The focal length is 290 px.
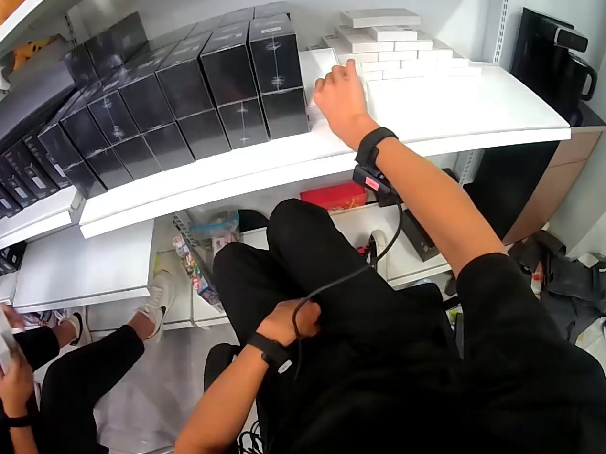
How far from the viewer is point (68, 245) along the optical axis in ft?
2.610

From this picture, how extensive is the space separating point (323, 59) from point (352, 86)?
0.584ft

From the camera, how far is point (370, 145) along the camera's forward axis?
14.73 inches

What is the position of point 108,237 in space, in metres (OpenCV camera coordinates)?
(-0.629, 0.031, 0.798)

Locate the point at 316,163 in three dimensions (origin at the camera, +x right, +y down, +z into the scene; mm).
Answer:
(23, -111, 509)

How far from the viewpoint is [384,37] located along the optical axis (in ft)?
1.807

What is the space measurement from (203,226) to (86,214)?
0.638m

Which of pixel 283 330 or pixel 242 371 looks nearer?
pixel 242 371

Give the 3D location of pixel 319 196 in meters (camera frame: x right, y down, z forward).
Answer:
(0.070, -0.125, 1.208)

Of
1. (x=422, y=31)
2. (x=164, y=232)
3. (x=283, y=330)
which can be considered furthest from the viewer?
(x=164, y=232)

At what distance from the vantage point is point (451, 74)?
0.643 metres

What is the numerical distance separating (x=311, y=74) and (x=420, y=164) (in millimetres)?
323

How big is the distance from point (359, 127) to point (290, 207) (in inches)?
9.99

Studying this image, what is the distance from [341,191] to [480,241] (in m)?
0.974

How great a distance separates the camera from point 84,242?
79.8 cm

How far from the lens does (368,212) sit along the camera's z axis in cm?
117.7

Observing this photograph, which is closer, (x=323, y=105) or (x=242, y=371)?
(x=242, y=371)

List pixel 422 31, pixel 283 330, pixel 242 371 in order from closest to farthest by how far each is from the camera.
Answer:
1. pixel 242 371
2. pixel 283 330
3. pixel 422 31

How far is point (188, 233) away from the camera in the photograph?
1.126 meters

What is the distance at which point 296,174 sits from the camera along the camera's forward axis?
1.653ft

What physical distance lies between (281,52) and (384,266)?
75.0cm

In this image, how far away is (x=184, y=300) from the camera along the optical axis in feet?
3.420
